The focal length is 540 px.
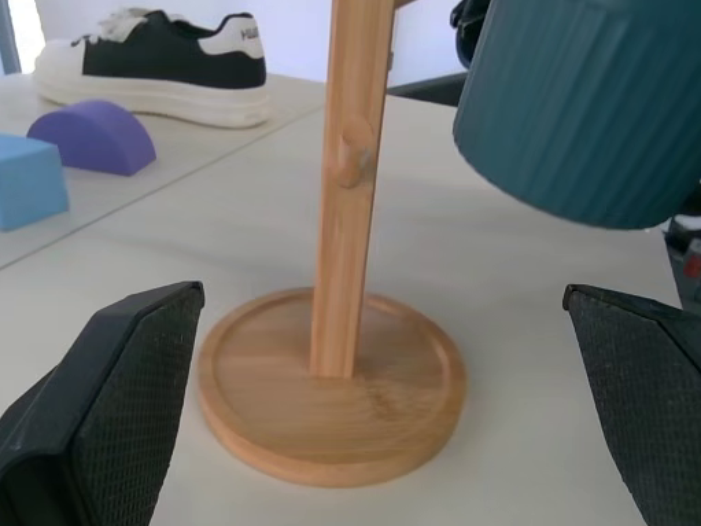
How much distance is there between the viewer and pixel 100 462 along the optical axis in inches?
2.43

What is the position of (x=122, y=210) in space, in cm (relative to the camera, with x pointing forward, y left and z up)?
(38.7, 16.4, 3.8)

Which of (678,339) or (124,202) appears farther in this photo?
(124,202)

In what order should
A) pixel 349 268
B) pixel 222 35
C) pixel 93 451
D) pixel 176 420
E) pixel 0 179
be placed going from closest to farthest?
1. pixel 93 451
2. pixel 176 420
3. pixel 349 268
4. pixel 0 179
5. pixel 222 35

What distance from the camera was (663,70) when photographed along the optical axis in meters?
0.139

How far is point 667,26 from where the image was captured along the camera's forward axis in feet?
0.435

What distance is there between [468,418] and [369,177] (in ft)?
0.395

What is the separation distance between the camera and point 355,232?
20.2cm

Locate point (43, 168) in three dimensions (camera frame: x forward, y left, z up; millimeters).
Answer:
(352, 203, 63)

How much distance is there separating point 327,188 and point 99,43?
18.84 inches

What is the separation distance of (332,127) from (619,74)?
0.286 ft

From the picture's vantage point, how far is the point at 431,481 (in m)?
0.211

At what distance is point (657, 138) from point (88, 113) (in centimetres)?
40.9

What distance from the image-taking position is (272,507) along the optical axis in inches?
7.63

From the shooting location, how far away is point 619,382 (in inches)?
3.31

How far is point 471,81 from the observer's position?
0.179 m

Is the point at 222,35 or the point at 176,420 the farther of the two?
the point at 222,35

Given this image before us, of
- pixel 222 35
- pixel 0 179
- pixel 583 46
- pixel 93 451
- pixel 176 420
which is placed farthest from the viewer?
pixel 222 35

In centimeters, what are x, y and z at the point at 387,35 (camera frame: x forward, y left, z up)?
(17.0, -1.2, 7.2)

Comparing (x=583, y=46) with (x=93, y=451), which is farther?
(x=583, y=46)

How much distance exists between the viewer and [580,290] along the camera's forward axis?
0.323 ft

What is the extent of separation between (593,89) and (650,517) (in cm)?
11.3
